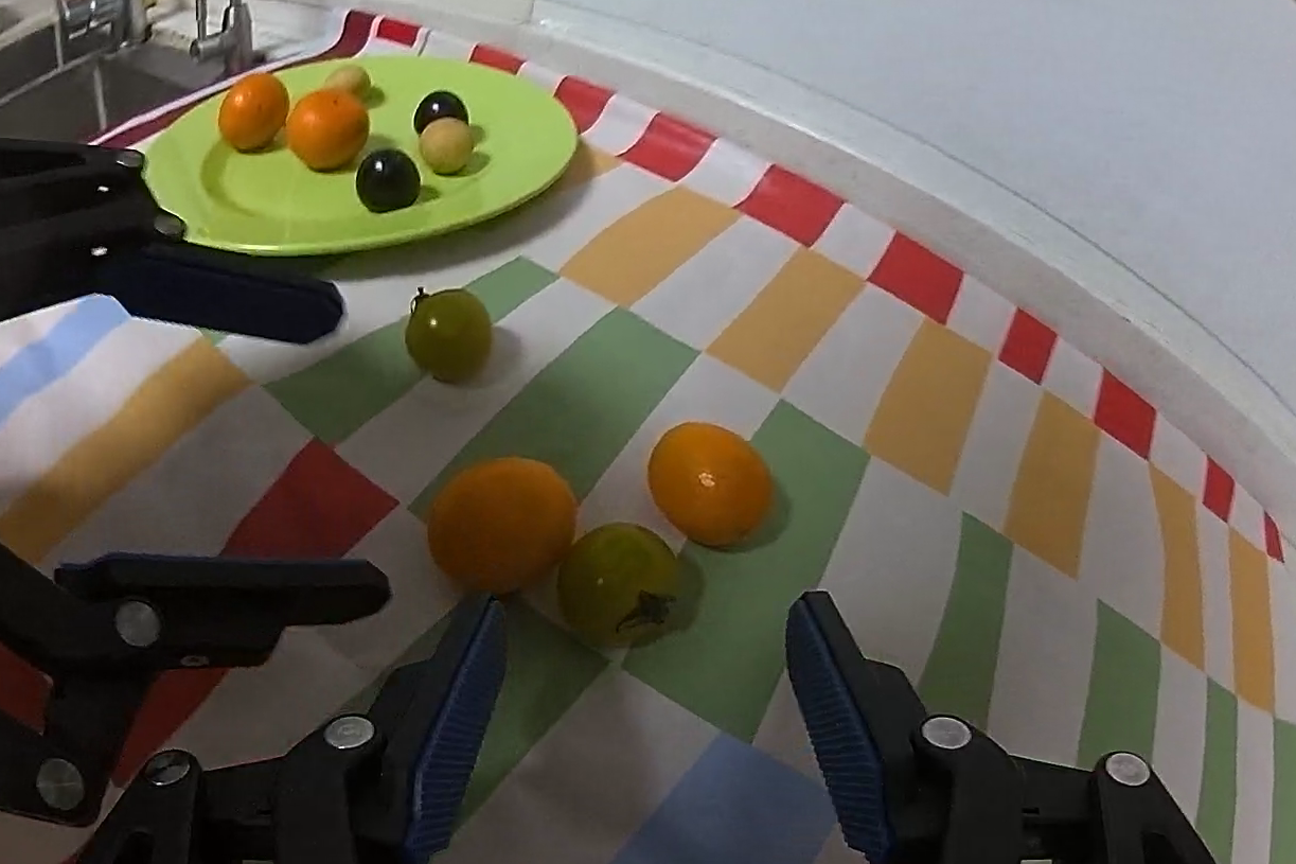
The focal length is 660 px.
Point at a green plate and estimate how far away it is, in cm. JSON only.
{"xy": [240, 201], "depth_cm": 23.7}
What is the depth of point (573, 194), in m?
0.29
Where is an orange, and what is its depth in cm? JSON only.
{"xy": [710, 485], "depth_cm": 16.8}
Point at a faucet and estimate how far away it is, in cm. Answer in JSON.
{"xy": [233, 39], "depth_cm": 35.0}
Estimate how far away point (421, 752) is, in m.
0.07
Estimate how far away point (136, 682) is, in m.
0.07
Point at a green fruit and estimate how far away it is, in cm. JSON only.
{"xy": [616, 584], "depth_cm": 14.5}
